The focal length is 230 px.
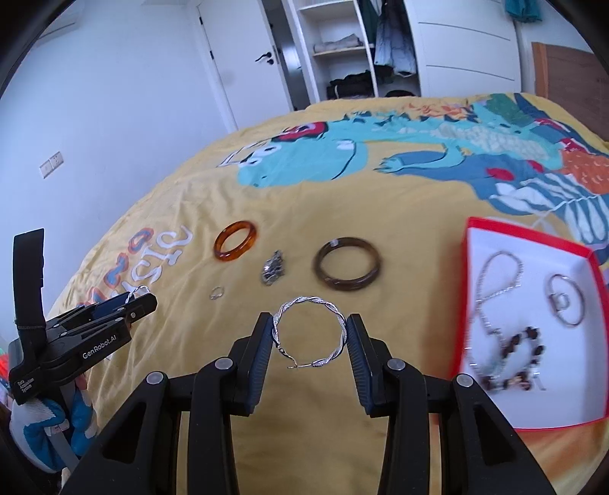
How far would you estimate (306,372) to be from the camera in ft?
0.606

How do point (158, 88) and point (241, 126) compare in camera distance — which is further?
point (241, 126)

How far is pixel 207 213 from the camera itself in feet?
1.415

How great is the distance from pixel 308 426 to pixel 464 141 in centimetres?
61.4

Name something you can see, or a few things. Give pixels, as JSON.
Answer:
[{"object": "silver chain", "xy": [495, 289]}, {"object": "amber bangle", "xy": [235, 241]}, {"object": "dark brown bangle", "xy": [347, 269]}, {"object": "beaded bracelet", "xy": [522, 362]}, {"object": "small silver ring", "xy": [217, 292]}, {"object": "red-rimmed white box", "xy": [533, 419]}]

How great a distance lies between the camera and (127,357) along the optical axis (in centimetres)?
21.8

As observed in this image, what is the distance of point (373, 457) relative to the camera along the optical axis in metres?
0.120

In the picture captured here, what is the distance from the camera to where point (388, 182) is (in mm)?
350

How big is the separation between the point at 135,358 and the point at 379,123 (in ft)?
2.611

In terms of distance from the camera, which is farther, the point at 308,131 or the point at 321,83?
the point at 321,83

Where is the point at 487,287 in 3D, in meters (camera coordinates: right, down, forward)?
(0.182, 0.028, 0.188)

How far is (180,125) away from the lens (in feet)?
5.120

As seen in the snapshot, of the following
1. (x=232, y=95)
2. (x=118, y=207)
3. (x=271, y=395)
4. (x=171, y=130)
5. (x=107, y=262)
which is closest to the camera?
(x=271, y=395)

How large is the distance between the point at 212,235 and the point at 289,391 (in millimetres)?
291

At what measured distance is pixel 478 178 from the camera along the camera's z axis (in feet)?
1.006

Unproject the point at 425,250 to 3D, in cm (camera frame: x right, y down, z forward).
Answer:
(13.0, -1.0, 24.1)

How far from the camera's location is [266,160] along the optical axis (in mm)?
558

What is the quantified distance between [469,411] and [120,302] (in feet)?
0.932
